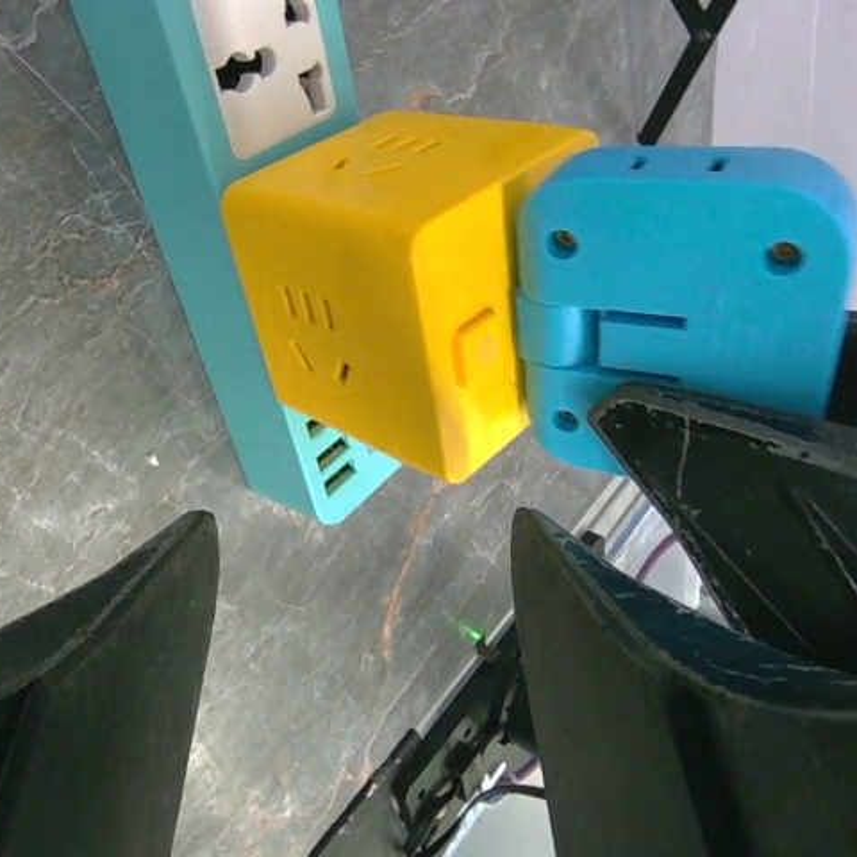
Nudging the blue cube adapter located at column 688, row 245 so it sits further from the image's vertical centre line means moving it which way, right or left?
A: left
B: right
-> B
If someone denied that the teal power strip is farther from the camera than the blue cube adapter, would they be right or wrong?
A: wrong
B: right
-> A
If the arm jogs its gripper a bit to the right in the camera image, does that move it toward or away from the blue cube adapter?
A: away from
B: toward
-> B
Scanning the photo from top to bottom, do you reach the blue cube adapter after the teal power strip?
A: no
B: yes
-> A
